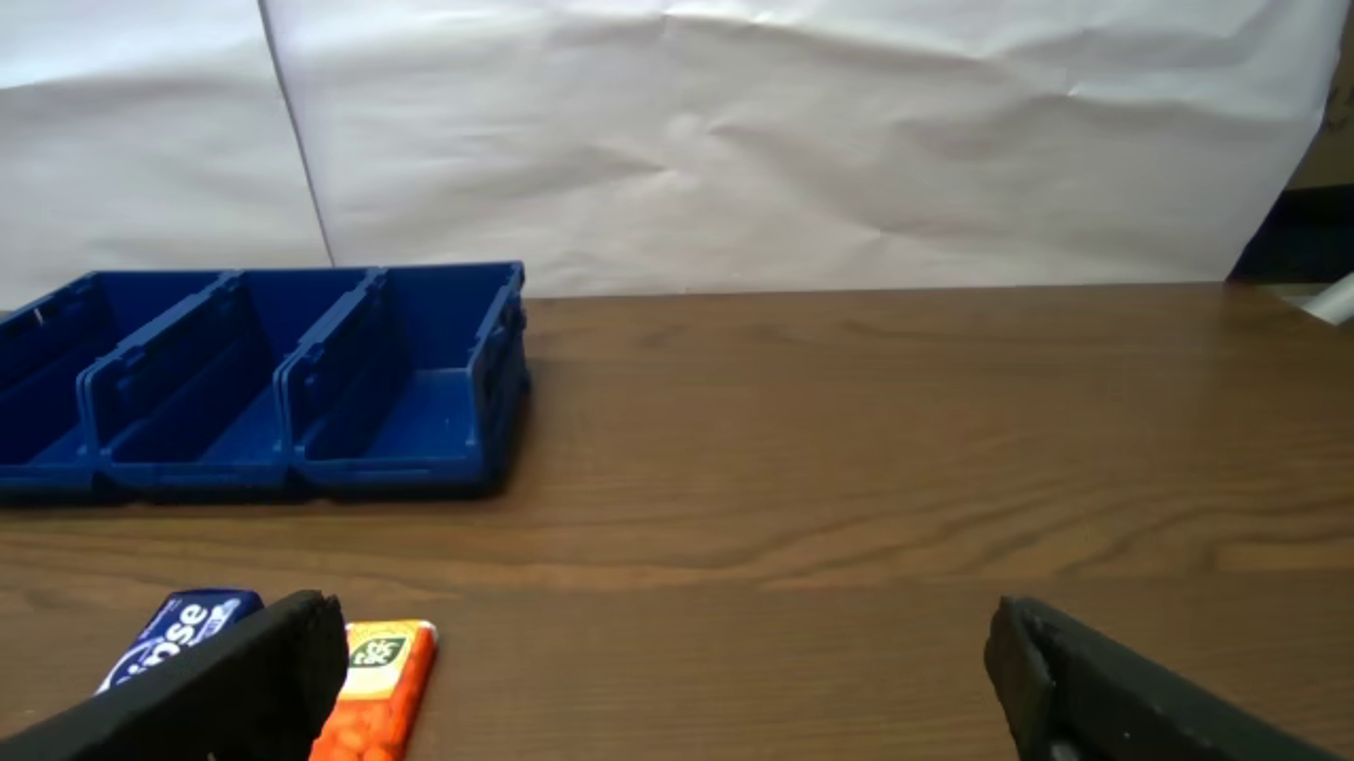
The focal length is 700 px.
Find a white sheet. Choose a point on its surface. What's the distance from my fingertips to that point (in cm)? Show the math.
Where the fingertips would meet: pixel (675, 600), depth ~ 9.9 cm
White sheet: pixel (684, 144), depth ~ 54.2 cm
Ahead = object depth - fingertip depth = 54.2 - 9.9 = 44.3 cm
Right of the fingertips ~ 0.8 cm
Down from the fingertips ~ -22.1 cm
Total distance = sqrt(ahead**2 + right**2 + down**2) = sqrt(44.3**2 + 0.8**2 + (-22.1)**2) = 49.5 cm
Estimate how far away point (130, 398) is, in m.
0.365
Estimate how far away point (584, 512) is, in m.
0.370
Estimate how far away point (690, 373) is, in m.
0.496
